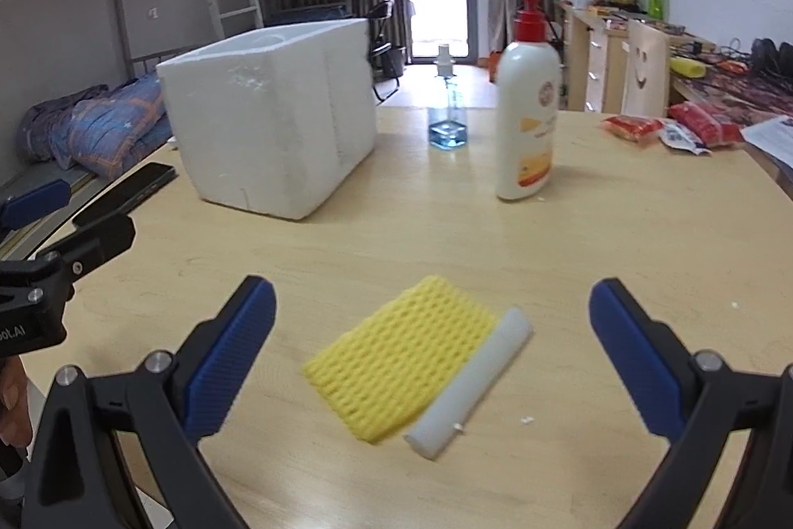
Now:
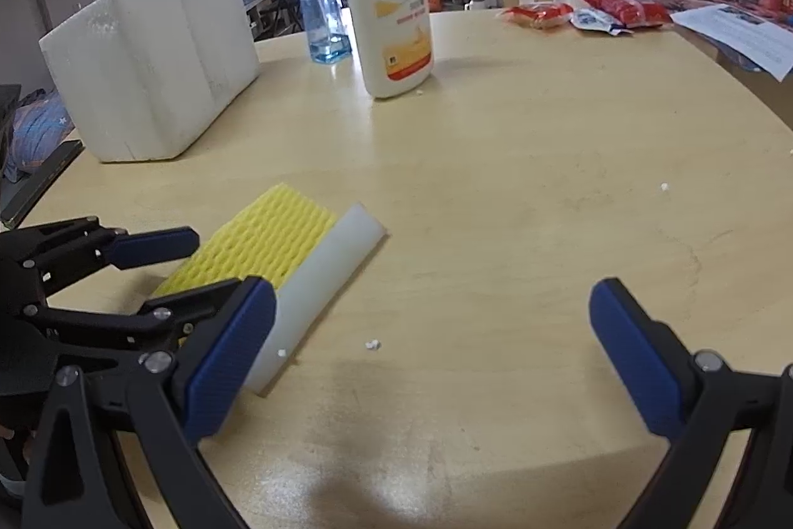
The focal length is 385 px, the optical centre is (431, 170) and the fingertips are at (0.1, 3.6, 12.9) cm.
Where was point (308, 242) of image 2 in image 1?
[475, 333]
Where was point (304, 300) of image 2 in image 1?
[473, 383]
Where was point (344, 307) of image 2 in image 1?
[501, 390]
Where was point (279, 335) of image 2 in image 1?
[451, 411]
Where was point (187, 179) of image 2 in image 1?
[319, 246]
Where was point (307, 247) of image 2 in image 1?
[475, 338]
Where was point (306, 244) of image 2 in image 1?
[474, 335]
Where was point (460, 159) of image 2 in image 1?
[586, 271]
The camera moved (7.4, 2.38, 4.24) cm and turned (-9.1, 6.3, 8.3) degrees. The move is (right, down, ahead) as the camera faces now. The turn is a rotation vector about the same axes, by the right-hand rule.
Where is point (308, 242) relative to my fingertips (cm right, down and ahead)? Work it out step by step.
Same point in image 1: (475, 333)
Lens distortion: too large to triangulate
Estimated depth ≈ 18.1 cm
Right of the camera ≈ -6.1 cm
Down from the camera ≈ 3.6 cm
From the fingertips = (right, down, depth) - fingertips = (-6.1, 3.6, 18.1) - (0.1, 3.6, 12.9) = (-6.2, 0.0, 5.2) cm
Is that point where the fingertips would close? no
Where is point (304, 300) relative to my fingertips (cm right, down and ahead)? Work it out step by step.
Same point in image 1: (473, 383)
Lens distortion: too large to triangulate
Estimated depth ≈ 15.7 cm
Right of the camera ≈ -5.7 cm
Down from the camera ≈ 5.8 cm
From the fingertips = (right, down, depth) - fingertips = (-5.7, 5.8, 15.7) - (0.1, 3.6, 12.9) = (-5.8, 2.2, 2.8) cm
Is that point where the fingertips would close? no
